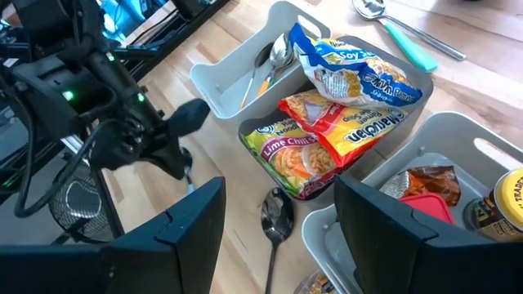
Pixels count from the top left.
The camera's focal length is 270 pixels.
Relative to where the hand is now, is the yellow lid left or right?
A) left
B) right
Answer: B
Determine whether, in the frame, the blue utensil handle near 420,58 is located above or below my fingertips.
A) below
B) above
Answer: B
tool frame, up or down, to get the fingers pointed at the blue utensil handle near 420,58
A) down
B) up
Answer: B
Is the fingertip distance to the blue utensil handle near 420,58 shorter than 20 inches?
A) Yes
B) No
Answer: A
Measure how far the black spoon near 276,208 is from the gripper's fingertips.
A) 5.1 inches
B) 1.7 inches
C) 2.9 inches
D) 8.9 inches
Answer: D
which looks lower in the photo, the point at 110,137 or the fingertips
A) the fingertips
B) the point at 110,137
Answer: A
